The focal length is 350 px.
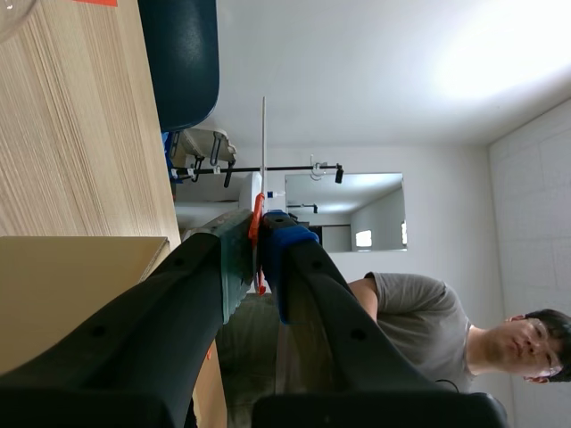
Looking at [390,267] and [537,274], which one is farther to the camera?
[390,267]

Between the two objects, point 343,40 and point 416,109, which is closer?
point 343,40

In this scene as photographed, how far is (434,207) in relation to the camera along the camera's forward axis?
2.437m

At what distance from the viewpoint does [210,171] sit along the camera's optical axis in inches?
72.66

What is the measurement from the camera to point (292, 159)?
2502 mm

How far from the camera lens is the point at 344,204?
9.635 ft

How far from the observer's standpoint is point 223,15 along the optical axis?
121.5 centimetres

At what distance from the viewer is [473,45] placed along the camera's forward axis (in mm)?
1386

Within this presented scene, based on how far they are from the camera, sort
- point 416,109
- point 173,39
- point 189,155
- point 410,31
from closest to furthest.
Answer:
point 173,39
point 410,31
point 416,109
point 189,155

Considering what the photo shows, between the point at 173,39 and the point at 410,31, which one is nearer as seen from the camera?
the point at 173,39

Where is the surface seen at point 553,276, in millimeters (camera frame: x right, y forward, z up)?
(1462, 1916, -363)

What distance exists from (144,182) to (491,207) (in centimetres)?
253.7

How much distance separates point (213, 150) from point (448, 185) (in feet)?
5.315

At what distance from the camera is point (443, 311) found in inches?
35.82

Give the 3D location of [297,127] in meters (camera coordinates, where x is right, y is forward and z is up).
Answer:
(0.041, 2.159, 0.518)

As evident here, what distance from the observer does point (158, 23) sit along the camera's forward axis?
472mm

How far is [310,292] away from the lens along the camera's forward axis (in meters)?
0.080

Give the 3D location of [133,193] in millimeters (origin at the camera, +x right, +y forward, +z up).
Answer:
(-182, 402, 21)

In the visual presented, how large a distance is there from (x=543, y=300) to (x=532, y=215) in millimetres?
500

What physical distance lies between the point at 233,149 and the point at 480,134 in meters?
1.613

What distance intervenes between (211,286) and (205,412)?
74.6cm

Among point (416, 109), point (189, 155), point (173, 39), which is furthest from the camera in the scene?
point (189, 155)

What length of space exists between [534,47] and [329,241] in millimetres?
1813
